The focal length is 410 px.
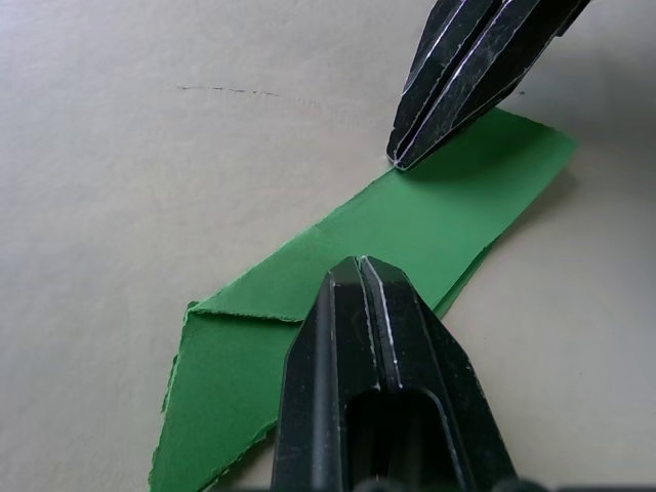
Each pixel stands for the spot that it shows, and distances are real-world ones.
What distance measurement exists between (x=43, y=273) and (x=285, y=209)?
6.0 centimetres

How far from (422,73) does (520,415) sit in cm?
9.5

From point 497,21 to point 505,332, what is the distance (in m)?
0.080

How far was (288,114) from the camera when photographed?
127 mm

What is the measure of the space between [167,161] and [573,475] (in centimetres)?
12.9

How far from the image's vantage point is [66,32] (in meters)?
0.131

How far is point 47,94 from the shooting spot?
0.391 ft

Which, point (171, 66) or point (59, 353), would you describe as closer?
point (59, 353)

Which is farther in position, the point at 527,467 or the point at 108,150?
the point at 108,150

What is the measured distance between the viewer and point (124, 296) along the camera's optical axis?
0.310ft

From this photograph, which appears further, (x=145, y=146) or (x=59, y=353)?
(x=145, y=146)

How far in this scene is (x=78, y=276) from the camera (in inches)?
3.78

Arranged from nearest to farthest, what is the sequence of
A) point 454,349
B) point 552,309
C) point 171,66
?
1. point 454,349
2. point 552,309
3. point 171,66

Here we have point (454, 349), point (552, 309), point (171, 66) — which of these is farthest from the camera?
point (171, 66)

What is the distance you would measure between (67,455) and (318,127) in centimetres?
10.3

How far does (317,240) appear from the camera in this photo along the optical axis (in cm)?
10.9

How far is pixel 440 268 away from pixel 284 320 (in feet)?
0.147

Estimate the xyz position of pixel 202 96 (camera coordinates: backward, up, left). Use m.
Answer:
(-0.127, 0.046, 0.039)

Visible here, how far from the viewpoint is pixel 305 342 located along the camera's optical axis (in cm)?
6.7

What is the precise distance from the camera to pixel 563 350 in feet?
0.345

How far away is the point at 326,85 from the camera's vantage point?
13.4cm

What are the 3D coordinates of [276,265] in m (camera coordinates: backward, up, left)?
(-0.103, -0.005, 0.013)

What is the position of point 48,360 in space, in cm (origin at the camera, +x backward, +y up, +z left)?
(-8.7, -2.5, 6.0)
